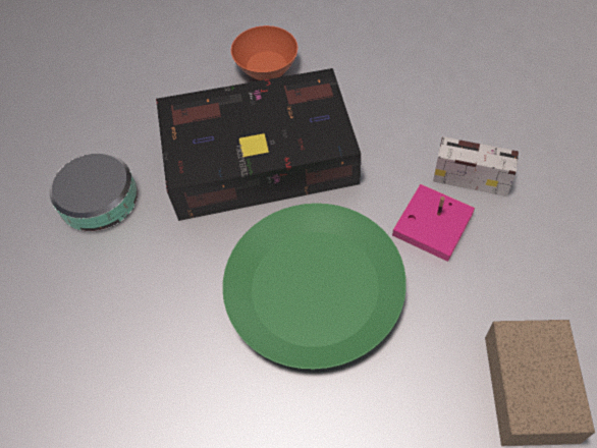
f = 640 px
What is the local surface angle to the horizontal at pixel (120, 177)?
about 1°
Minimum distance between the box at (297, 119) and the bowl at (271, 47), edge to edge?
about 35 millimeters
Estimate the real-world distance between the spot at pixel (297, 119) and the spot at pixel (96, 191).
about 226 millimeters
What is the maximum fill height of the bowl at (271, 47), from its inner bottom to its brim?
about 29 millimeters
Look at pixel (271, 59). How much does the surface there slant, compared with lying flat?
about 0°
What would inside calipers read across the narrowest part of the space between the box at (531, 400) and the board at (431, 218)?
about 89 millimeters
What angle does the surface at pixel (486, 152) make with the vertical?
about 90°
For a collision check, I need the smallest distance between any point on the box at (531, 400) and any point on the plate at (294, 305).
about 84 millimeters
